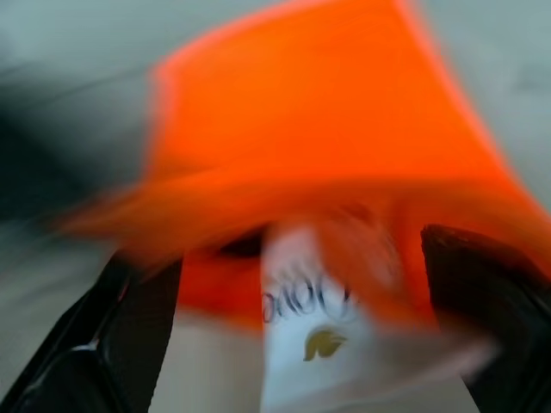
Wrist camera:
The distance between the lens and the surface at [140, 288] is 0.070 metres.
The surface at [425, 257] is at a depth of 0.087 metres.
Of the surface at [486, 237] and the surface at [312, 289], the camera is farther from the surface at [312, 289].
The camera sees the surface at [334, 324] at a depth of 0.094 metres.
